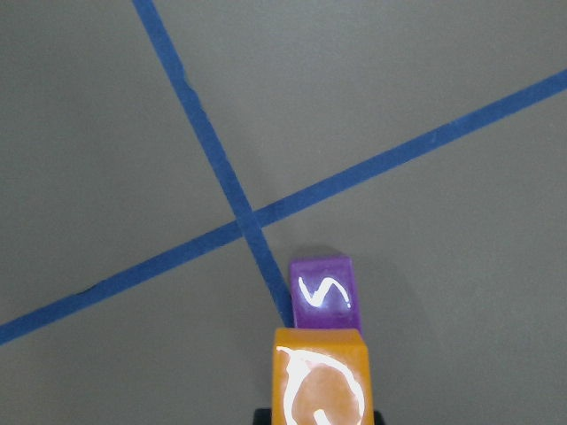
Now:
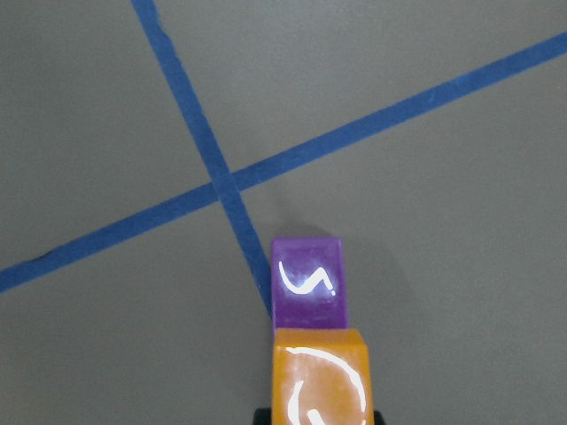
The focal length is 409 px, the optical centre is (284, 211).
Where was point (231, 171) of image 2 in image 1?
[253, 209]
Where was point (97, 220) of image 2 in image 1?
[135, 256]
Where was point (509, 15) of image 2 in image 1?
[503, 60]
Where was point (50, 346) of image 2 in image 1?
[96, 369]
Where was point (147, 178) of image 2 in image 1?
[179, 218]
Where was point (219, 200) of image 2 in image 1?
[243, 236]
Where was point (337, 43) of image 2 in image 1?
[345, 92]
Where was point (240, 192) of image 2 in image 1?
[262, 228]
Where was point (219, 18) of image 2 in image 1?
[239, 73]
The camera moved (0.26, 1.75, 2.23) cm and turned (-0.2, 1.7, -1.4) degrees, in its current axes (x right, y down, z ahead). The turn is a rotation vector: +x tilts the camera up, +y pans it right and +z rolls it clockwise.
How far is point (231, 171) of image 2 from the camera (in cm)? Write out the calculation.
Match in image 1: (253, 209)
Lens distortion: small
Without the rotation = (253, 209) rotated by (0.2, -1.7, 1.4) degrees = (241, 207)
Shift in y = 207 - 171 = 36 px
Pixels from centre = 207 - 211 = -4 px
Depth = (focal length * move down - pixels from centre * move ahead) / shift = (409 * 1.75 - (-4) * 2.23) / 36 = (715.75 - (-8.92)) / 36 = 724.67 / 36 = 20.1 cm
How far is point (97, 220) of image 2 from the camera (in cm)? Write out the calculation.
Match in image 1: (135, 256)
Lens distortion: small
Without the rotation = (135, 256) rotated by (0.2, -1.7, 1.4) degrees = (120, 251)
Shift in y = 251 - 220 = 31 px
Pixels from centre = 251 - 211 = 40 px
Depth = (focal length * move down - pixels from centre * move ahead) / shift = (409 * 1.75 - 40 * 2.23) / 31 = (715.75 - 89.2) / 31 = 626.55 / 31 = 20.2 cm
